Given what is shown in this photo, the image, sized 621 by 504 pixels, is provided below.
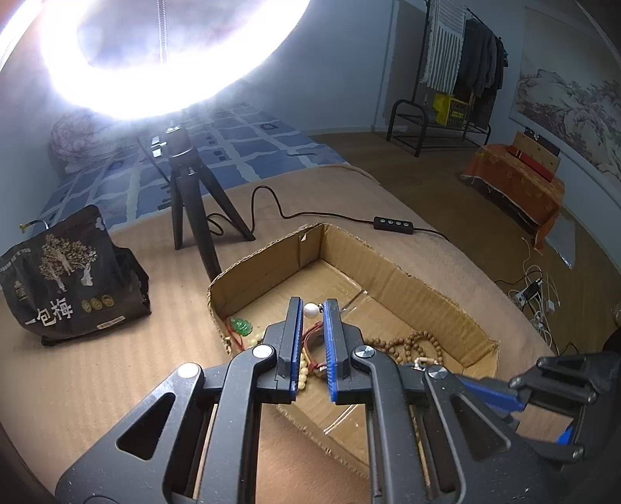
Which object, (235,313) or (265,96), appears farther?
(265,96)

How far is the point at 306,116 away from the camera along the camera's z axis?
1.574 metres

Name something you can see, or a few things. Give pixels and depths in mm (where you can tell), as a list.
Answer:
- shallow cardboard box (418, 295): 236 mm
- floor (585, 300)
- black printed bag (66, 274)
- small white pearl (310, 310)
- black tripod (190, 208): 223 mm

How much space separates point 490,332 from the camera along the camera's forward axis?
9.80 inches

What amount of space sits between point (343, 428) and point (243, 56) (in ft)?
1.107

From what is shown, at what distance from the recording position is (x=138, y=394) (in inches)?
6.52

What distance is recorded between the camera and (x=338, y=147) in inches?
61.47

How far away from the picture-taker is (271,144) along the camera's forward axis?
68.0 cm

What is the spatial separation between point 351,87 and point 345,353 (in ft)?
6.456

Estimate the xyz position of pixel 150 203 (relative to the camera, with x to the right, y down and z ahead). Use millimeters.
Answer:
(-347, -90, 429)

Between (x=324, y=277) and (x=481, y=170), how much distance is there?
1.526 m

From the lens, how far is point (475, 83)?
132.6 cm

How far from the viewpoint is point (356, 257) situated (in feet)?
0.919

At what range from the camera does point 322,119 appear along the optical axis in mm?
1656

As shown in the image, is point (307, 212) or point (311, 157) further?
point (311, 157)

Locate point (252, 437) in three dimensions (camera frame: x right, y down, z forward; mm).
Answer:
(-15, 49, 45)

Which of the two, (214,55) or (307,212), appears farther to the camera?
(307,212)

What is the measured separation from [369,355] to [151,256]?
0.354 metres
